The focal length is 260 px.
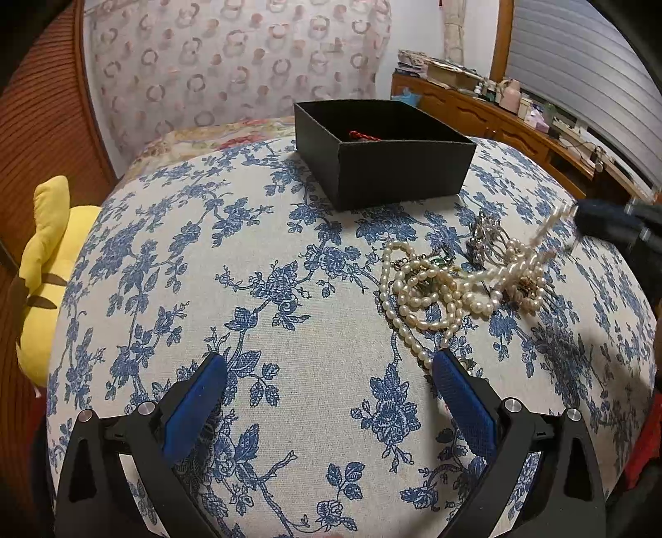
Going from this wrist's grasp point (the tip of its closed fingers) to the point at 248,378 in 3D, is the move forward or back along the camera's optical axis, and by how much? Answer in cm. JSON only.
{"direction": "back", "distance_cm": 1.9}

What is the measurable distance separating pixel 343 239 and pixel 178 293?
11.4 cm

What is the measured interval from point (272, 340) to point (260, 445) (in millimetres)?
53

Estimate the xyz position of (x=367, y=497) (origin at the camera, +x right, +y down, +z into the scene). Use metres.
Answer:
(0.016, 0.092, 0.079)

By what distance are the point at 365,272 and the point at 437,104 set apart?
1.905 metres

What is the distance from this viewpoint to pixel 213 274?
0.148 m

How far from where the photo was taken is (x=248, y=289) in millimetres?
143

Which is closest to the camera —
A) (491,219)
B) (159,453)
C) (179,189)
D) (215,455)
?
(159,453)

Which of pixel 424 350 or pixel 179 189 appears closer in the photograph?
pixel 424 350

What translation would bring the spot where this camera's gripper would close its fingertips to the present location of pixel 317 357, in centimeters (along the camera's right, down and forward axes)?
(-0.6, 0.2, -1.1)

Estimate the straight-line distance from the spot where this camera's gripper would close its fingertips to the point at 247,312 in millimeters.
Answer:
49

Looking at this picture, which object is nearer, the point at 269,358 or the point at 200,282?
the point at 269,358

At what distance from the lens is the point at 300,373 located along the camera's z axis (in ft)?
0.374

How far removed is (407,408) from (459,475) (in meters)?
0.046

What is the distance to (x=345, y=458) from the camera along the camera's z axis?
0.296ft

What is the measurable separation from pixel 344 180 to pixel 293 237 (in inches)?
2.07

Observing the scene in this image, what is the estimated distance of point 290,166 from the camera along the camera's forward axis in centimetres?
22.9

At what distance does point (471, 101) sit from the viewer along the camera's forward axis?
111.2 cm

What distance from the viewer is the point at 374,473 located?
86 mm

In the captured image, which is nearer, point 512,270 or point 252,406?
point 252,406

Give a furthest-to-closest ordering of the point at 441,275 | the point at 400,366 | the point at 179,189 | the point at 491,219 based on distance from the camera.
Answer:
the point at 179,189 > the point at 491,219 > the point at 441,275 > the point at 400,366

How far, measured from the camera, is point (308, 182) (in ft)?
0.694

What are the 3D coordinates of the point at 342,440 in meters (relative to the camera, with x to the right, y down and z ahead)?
(0.005, 0.069, 0.096)

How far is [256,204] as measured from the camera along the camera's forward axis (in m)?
0.192

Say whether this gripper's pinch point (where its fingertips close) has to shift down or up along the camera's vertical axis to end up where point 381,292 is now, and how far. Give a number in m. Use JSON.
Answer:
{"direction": "up", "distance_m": 0.029}

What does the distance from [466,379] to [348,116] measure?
268 millimetres

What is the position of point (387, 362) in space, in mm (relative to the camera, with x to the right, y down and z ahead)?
(28, 40, 119)
